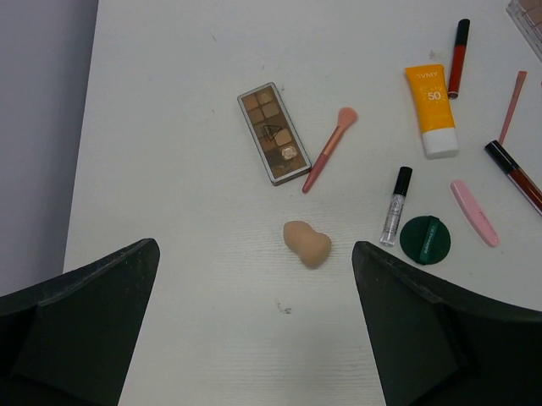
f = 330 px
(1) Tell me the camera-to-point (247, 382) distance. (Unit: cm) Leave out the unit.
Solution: 34.8
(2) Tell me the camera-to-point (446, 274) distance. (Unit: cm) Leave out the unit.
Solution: 34.2
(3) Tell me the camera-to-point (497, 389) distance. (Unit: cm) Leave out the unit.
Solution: 6.1
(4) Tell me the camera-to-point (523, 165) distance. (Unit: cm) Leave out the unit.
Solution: 35.6
